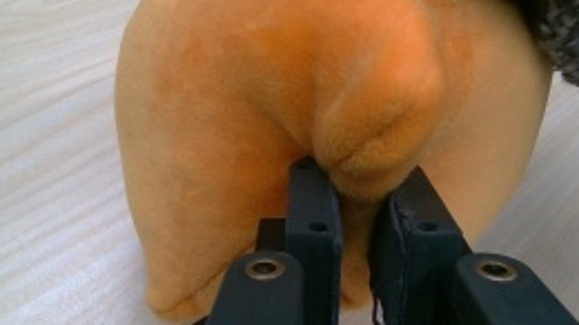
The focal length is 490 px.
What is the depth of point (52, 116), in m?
0.20
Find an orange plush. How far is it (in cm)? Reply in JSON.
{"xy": [328, 41], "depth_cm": 8.3}
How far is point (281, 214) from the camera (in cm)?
11.2
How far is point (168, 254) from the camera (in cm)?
13.0
